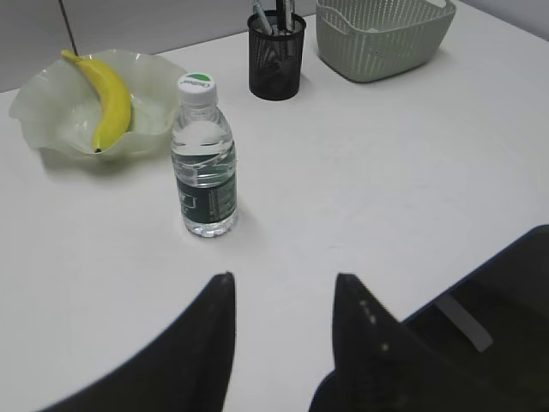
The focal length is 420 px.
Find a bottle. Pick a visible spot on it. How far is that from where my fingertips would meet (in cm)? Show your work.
Where the fingertips would meet: pixel (282, 300), depth ≈ 12.0 cm
Bottle: pixel (204, 167), depth ≈ 37.4 cm
Forward = object depth − fingertip depth = 37.4 − 12.0 = 25.4 cm
Right of the fingertips ≈ -6.4 cm
Down from the fingertips ≈ -5.1 cm
Total distance = √(forward² + right² + down²) = √(25.4² + (-6.4)² + (-5.1)²) = 26.7 cm
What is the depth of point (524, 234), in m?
0.471
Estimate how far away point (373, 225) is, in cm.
46.9
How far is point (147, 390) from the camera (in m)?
0.066
